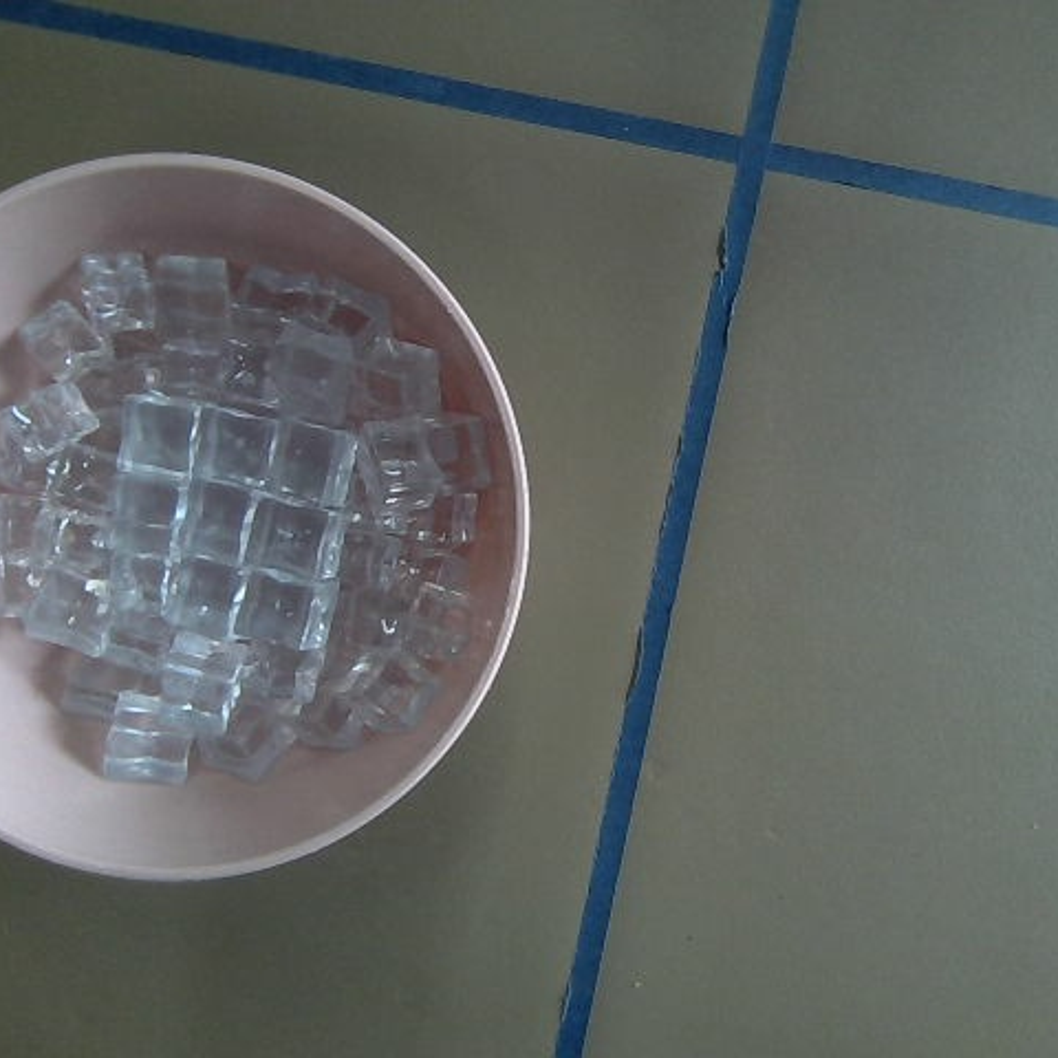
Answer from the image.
Question: Starting at the middle of the photo, does the path to the ice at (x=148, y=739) head away from or towards the left border?
[A] away from [B] towards
Answer: [B]

Question: If the hand sits mid-frame, which side of it, left or right, has more room to spare because of the ice?
[A] right [B] left
Answer: [A]

